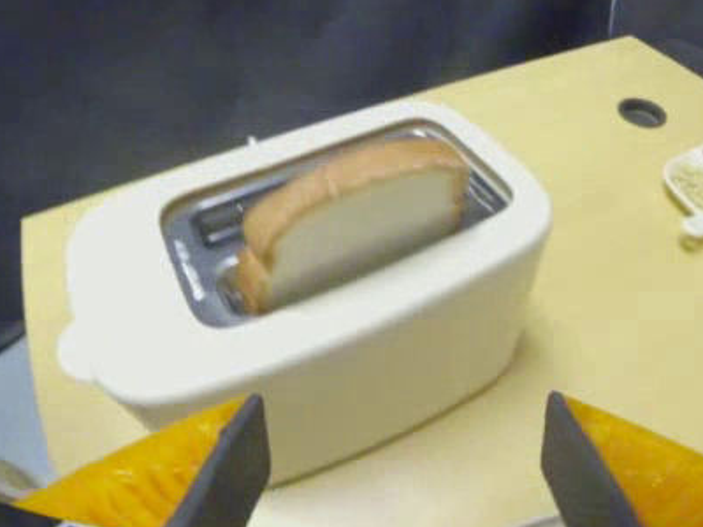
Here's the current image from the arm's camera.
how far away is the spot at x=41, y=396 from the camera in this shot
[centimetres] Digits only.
35.8
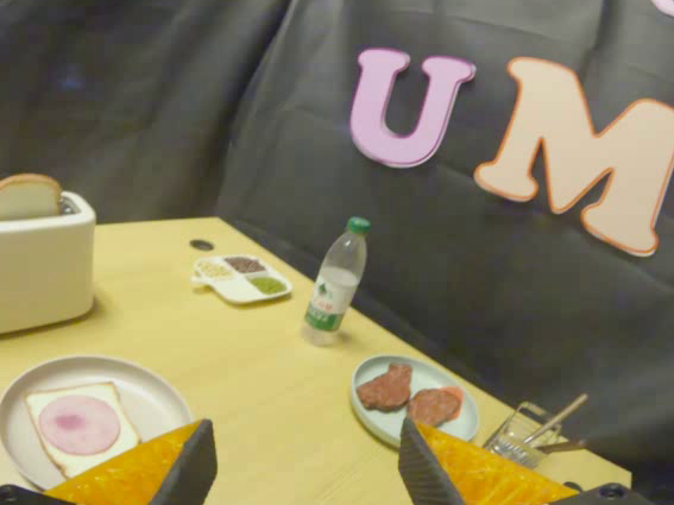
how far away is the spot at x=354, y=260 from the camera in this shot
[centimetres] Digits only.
56.2
